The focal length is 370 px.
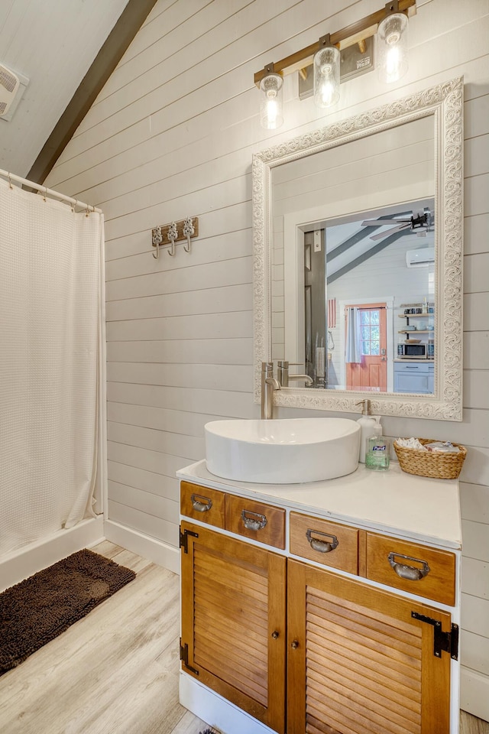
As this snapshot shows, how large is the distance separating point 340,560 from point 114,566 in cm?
157

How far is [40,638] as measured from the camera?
1.53 metres

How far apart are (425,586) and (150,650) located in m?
1.24

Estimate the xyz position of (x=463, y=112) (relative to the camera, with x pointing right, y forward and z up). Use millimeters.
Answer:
(691, 1154, 804)

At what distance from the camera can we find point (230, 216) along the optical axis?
5.54 feet

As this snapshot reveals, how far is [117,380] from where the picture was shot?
225 centimetres

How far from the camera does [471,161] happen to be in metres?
1.16

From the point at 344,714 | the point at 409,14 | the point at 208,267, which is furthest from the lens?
the point at 208,267

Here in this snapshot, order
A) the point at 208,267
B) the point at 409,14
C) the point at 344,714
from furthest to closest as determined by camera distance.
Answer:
the point at 208,267, the point at 409,14, the point at 344,714

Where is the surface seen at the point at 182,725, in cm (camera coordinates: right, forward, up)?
(-20, 120, -117)

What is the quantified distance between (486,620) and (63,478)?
207 cm

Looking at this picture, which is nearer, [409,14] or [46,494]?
[409,14]

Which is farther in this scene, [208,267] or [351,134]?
[208,267]

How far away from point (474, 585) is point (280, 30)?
2212 mm

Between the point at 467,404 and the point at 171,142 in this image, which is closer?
the point at 467,404

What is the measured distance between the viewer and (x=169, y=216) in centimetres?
193

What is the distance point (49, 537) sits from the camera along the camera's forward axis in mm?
2037

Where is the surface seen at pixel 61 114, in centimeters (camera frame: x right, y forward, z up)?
(-116, 232, 160)

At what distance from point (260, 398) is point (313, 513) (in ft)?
2.35

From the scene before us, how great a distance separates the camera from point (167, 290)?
1961 millimetres

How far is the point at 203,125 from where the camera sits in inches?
69.7

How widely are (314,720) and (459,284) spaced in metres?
1.33

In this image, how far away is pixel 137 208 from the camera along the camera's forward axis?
6.84 ft
